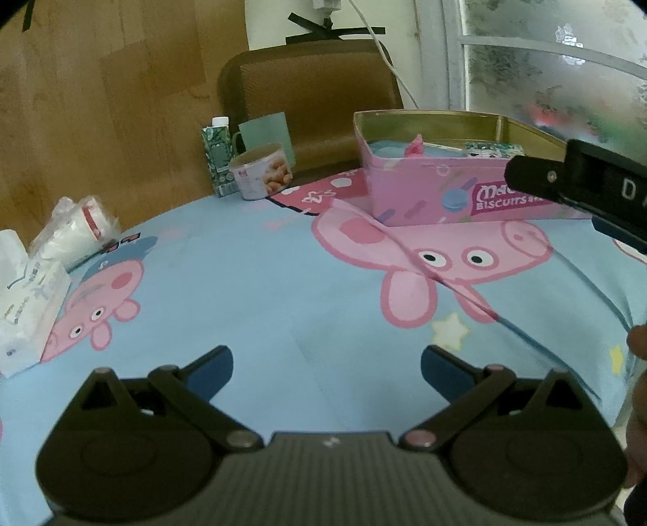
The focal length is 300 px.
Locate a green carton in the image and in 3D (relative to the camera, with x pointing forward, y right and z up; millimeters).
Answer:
(218,160), at (416, -172, 170)

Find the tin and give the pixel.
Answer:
(424,189)

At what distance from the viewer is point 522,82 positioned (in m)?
0.42

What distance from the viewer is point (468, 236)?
0.817 feet

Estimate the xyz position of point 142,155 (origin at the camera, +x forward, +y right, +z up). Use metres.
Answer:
(0.404, -0.318, 0.193)

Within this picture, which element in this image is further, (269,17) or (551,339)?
(269,17)

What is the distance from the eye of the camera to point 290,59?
1.400ft

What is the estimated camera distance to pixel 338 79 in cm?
48.1

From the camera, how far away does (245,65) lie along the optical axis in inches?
15.81

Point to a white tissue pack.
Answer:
(26, 308)

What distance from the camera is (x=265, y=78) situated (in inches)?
16.77

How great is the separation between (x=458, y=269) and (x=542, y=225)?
133 mm

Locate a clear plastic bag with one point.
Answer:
(77, 232)

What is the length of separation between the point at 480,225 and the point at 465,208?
23 mm

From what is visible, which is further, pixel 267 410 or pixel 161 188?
pixel 161 188

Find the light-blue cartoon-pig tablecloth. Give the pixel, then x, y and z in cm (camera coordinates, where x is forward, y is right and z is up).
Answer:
(250, 283), at (23.5, -6.4, -1.0)

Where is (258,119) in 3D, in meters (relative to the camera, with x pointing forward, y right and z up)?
(0.425, -0.116, 0.241)

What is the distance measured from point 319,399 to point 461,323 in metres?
0.10

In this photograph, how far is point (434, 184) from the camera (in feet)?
0.81

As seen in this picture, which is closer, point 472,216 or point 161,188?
point 472,216

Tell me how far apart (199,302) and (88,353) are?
11.8 centimetres

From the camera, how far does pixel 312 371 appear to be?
164 mm

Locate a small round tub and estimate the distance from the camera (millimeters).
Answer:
[263, 172], 365 millimeters
